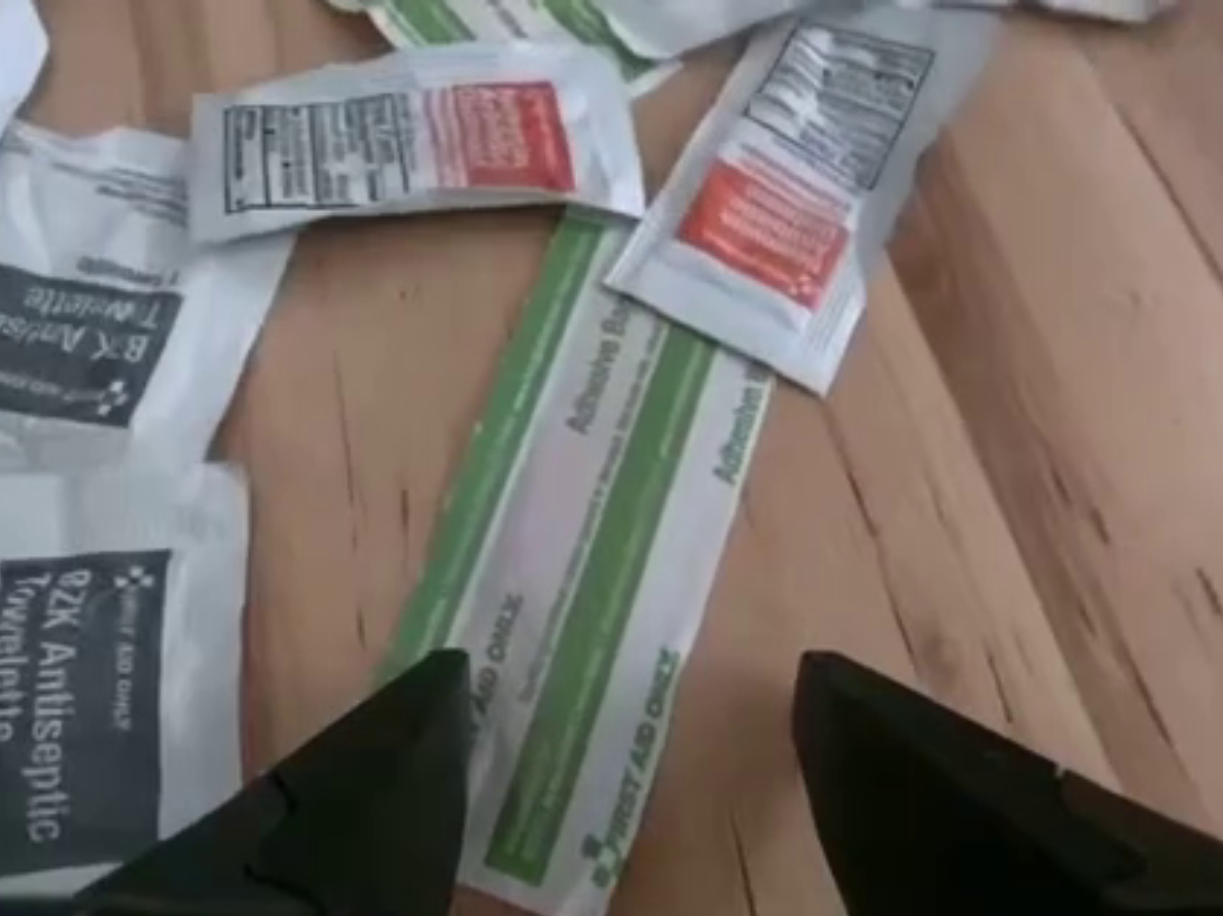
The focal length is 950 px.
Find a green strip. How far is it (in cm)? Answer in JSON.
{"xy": [529, 821], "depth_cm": 10.9}
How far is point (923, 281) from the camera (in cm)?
13.1
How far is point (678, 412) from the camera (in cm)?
12.2
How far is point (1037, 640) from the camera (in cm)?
11.5
